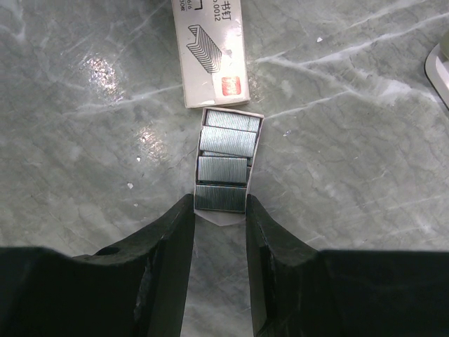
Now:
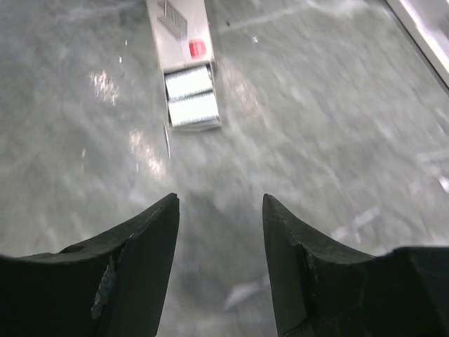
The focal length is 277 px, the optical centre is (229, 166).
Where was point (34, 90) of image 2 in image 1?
[48, 193]
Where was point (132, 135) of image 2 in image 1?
hidden
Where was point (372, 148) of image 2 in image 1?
[409, 241]
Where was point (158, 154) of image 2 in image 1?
hidden
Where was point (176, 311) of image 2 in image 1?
out of view
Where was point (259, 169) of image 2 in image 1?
hidden
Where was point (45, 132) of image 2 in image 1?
[64, 236]
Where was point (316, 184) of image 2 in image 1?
hidden
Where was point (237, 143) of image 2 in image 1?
hidden
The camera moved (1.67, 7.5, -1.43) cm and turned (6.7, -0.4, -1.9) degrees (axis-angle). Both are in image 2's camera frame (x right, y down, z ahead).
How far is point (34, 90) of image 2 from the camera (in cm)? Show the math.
Match in image 1: (48, 193)
Lens distortion: small
Corrected for the turn = (48, 193) rotated by (-6.7, 0.4, 1.9) degrees = (46, 220)
Shift in y = 220 − 90 = 130 px
Pixels from centre = 220 − 166 = 54 px
Depth = (focal length × move down − pixels from centre × move ahead) ÷ shift = (277 × 7.5 − 54 × (-1.43)) ÷ 130 = (2077.5 − (-77.22)) ÷ 130 = 2154.72 ÷ 130 = 16.6 cm
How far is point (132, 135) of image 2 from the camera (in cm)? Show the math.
Match in image 1: hidden, so can't triangulate
Estimated depth ≈ 16.5 cm
